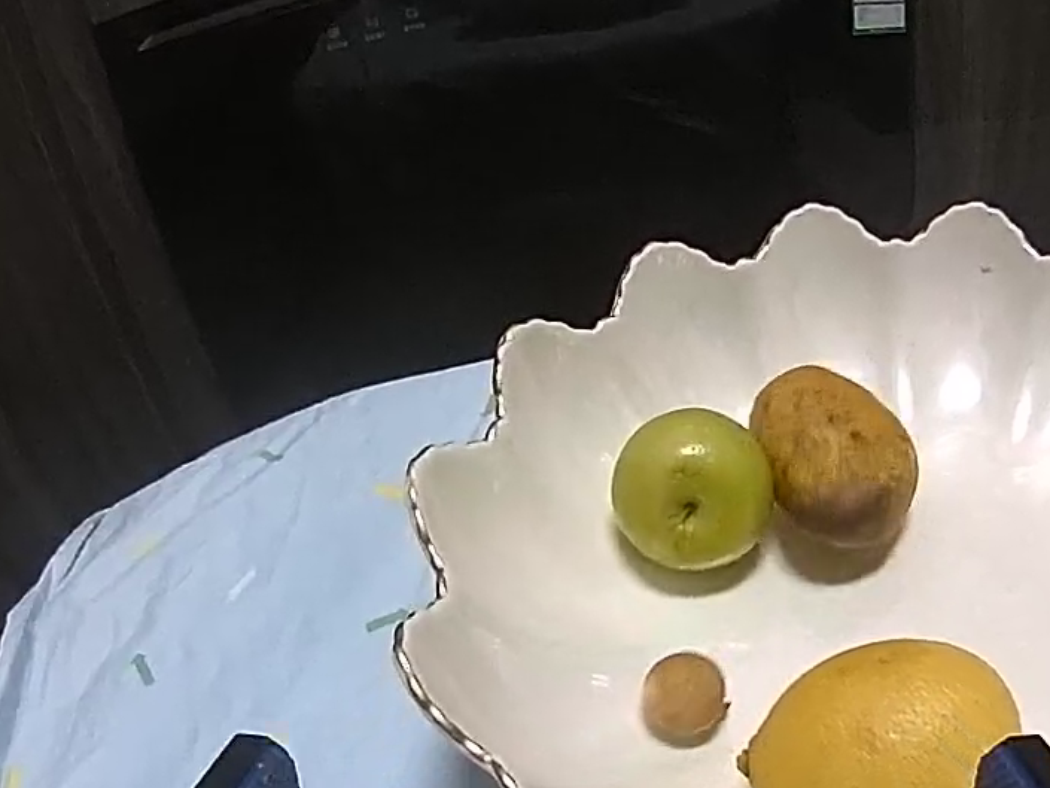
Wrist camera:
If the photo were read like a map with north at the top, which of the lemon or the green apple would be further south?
the lemon
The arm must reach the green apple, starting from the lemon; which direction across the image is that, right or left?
left
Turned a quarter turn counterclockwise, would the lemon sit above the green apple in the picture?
yes
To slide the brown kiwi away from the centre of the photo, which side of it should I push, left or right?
left
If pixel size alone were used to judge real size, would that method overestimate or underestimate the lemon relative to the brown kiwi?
overestimate
